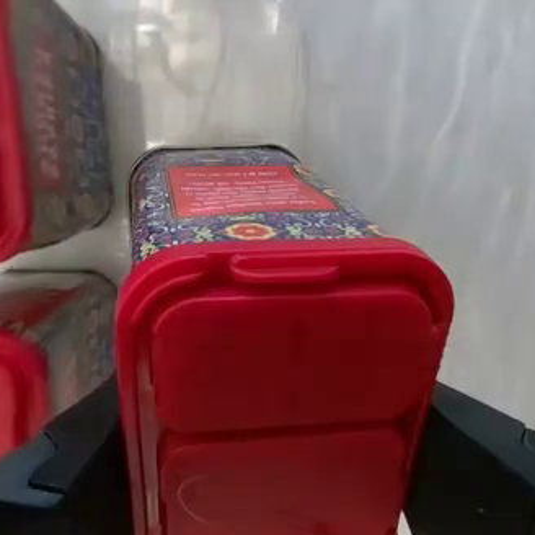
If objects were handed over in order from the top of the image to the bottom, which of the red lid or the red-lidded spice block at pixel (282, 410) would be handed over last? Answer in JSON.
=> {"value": "the red lid"}
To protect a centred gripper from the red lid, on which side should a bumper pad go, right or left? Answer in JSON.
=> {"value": "left"}
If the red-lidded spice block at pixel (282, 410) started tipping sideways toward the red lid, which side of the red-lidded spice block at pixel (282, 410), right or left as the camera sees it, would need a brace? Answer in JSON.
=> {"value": "left"}
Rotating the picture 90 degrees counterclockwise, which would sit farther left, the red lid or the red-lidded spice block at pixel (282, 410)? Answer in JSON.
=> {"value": "the red-lidded spice block"}
